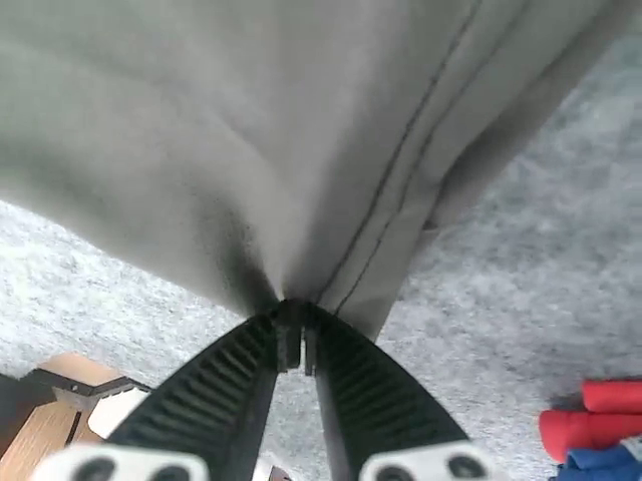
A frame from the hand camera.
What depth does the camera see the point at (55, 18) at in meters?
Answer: 0.094
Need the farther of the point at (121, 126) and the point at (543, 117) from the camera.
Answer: point at (121, 126)
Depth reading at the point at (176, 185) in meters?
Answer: 0.119
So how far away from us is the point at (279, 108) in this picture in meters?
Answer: 0.100
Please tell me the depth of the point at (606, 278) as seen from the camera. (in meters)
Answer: 0.110
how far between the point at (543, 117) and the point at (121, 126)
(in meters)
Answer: 0.094
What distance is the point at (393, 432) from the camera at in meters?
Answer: 0.085
